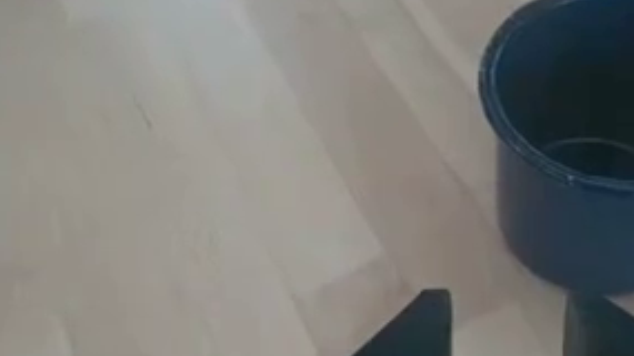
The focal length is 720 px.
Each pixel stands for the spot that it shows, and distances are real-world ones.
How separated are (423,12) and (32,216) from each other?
0.232 metres

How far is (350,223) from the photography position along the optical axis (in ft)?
1.115

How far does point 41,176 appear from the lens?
1.287 feet

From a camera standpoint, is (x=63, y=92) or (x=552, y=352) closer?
(x=552, y=352)

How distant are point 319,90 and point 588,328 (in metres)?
0.317

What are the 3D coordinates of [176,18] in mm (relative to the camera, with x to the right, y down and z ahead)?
(-79, -92, 448)

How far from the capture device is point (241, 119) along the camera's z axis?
0.391m

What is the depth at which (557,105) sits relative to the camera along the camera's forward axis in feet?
1.027

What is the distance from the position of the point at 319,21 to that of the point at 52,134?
0.511 ft

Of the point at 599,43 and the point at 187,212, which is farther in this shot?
the point at 187,212

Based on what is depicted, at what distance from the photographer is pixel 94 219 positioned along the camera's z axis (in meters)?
0.369

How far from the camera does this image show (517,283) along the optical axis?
30.5 cm

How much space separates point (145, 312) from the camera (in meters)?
0.333

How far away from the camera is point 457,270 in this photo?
315mm

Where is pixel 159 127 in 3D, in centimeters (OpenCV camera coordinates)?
(-8.0, -2.6, 39.8)

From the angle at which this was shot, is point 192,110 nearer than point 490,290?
No

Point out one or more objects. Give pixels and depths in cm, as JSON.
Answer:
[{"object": "black mug", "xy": [628, 134], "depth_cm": 31.8}]

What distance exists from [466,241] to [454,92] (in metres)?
0.091
